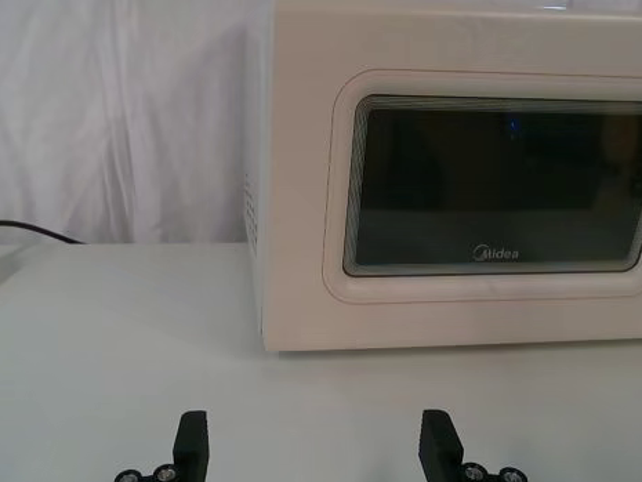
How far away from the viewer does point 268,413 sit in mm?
354

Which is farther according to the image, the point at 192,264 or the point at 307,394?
the point at 192,264

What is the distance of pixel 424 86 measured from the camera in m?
0.340

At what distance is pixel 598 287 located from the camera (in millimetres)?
431

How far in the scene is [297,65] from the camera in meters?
0.320

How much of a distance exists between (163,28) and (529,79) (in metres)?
0.413

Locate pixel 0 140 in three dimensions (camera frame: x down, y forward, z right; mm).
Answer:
(-115, 596, -365)

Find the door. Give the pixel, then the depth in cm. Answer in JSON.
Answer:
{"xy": [511, 192], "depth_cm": 39.0}

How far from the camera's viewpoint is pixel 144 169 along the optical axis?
2.103ft

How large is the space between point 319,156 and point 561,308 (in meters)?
0.228

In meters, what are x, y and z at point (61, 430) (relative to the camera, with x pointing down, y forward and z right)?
(0.117, 0.325, -0.160)

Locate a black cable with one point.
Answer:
[13, 224]

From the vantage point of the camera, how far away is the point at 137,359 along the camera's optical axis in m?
0.401

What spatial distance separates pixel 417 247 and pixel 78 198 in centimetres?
43.7

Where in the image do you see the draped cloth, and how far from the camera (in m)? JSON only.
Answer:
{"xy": [43, 87], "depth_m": 0.588}

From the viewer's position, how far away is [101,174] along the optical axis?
24.89 inches

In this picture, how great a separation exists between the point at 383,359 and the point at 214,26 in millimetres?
414

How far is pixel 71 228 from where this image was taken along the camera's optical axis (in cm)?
64.5

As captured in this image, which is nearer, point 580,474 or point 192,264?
point 580,474

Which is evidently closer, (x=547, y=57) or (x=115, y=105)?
(x=547, y=57)
